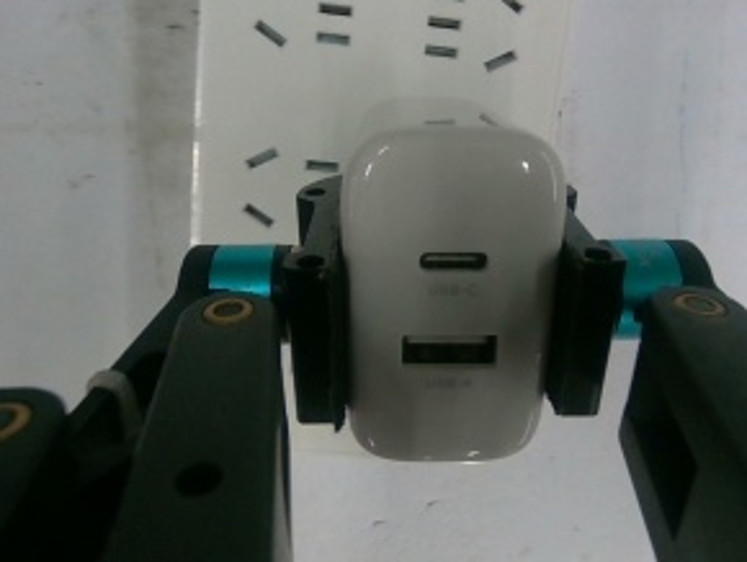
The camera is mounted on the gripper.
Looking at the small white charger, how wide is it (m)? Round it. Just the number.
0.03
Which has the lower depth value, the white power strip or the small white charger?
small white charger
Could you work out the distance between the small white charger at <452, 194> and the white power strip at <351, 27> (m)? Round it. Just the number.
0.07
